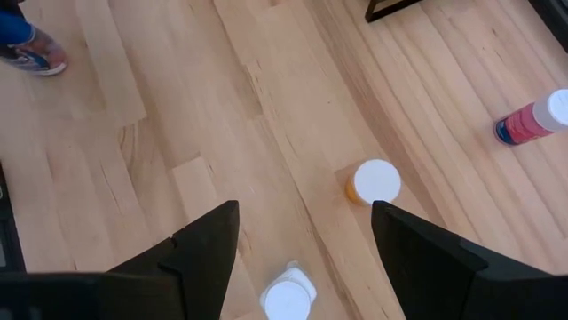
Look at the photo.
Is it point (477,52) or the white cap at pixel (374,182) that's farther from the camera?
Point (477,52) is more distant.
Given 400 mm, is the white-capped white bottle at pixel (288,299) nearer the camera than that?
Yes.
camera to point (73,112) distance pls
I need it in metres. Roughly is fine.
0.38 m or so.
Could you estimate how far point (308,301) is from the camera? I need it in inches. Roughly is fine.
It's about 10 in away.
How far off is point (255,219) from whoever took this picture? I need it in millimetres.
Looks like 344 mm.
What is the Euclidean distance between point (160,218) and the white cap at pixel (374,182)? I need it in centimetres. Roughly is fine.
Around 25 cm, point to point.
